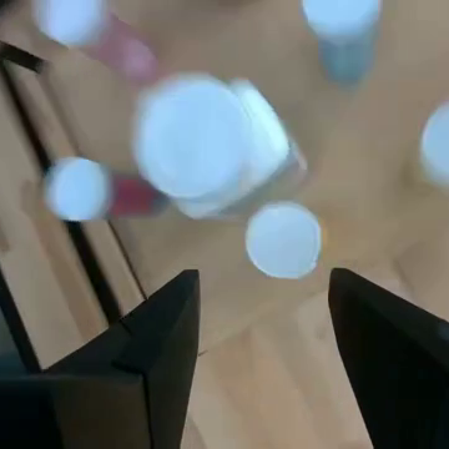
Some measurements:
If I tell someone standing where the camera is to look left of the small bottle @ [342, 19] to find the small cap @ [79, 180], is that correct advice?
yes
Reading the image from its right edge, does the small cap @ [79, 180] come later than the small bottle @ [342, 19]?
yes
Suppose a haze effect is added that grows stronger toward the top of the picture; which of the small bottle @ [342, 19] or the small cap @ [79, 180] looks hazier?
the small bottle
